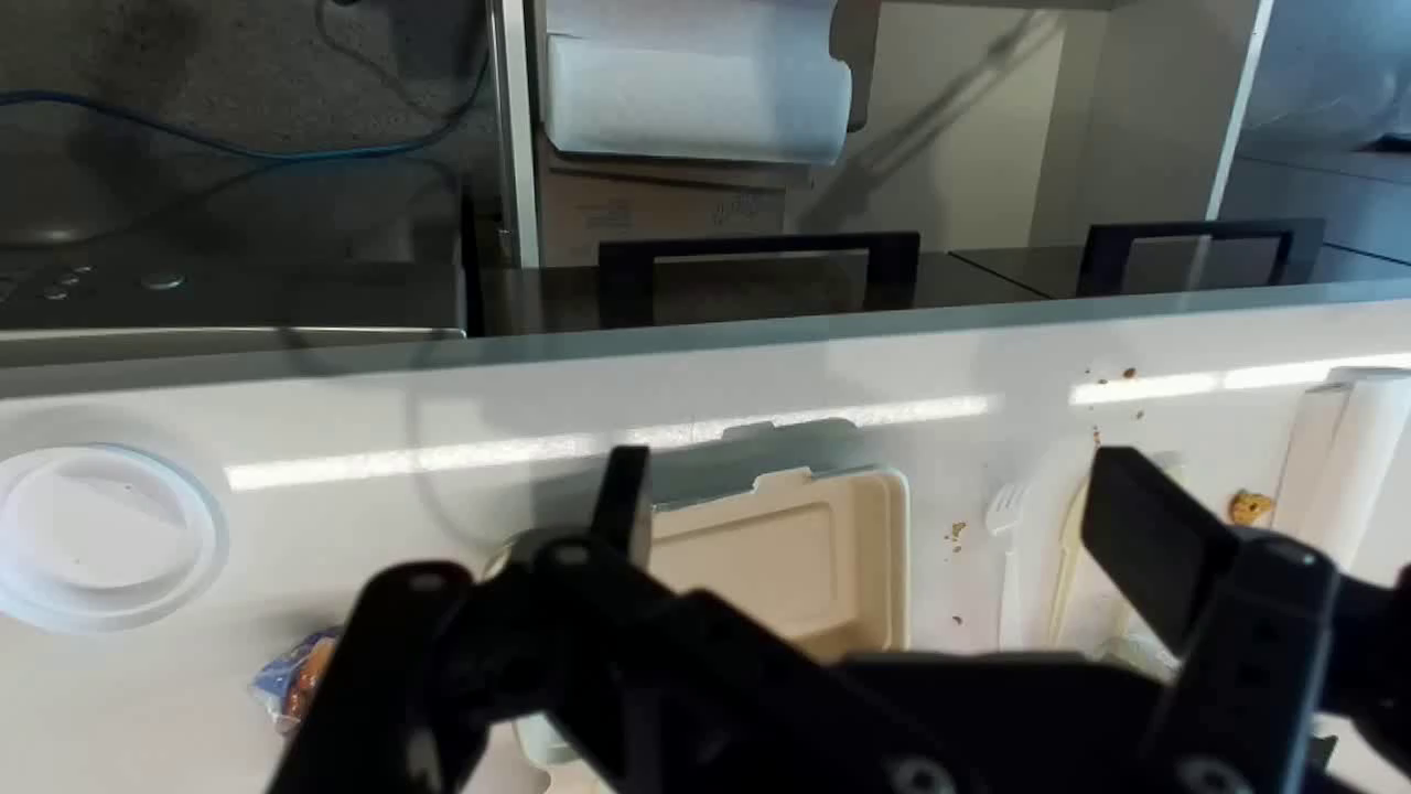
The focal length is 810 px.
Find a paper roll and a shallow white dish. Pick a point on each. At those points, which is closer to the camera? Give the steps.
Paper roll: at (695, 99), depth ≈ 63.7 cm
Shallow white dish: at (99, 529), depth ≈ 35.6 cm
Compare the depths: 35.6 < 63.7
Answer: shallow white dish
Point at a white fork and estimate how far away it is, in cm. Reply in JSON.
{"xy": [1005, 518], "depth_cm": 50.8}
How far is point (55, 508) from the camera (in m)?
0.348
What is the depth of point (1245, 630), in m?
0.092
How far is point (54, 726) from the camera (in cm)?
39.1
